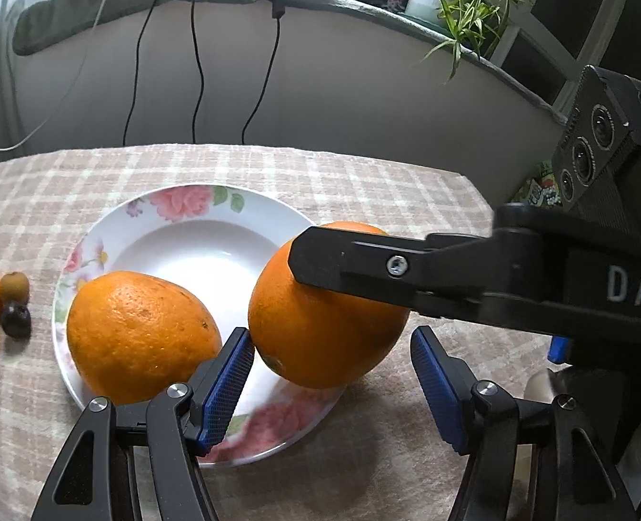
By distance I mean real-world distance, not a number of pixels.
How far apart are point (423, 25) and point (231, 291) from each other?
1.630 ft

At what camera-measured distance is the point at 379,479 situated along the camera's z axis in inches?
5.02

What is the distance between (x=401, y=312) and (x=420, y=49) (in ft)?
1.454

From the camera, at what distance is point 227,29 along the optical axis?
0.285 meters

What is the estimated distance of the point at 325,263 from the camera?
3.40 inches

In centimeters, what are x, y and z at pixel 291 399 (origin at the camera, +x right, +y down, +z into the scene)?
(-1.4, 6.6, 12.9)

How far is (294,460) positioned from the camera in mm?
127

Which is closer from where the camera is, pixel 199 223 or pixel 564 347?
pixel 564 347

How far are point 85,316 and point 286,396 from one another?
3.84 inches

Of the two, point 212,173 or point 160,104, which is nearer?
point 212,173

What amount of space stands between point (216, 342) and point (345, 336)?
0.056 m

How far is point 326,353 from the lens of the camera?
0.097 m

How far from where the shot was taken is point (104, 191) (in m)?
0.208

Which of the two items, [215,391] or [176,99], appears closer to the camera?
[215,391]

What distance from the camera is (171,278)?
0.173 meters

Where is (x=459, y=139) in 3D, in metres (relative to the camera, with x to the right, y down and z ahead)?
(0.275, -0.241, 0.502)

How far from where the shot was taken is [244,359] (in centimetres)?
10.7

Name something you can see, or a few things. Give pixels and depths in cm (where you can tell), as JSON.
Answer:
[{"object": "flowered white plate", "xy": [187, 205], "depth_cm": 18.9}, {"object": "potted plant", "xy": [458, 0]}]
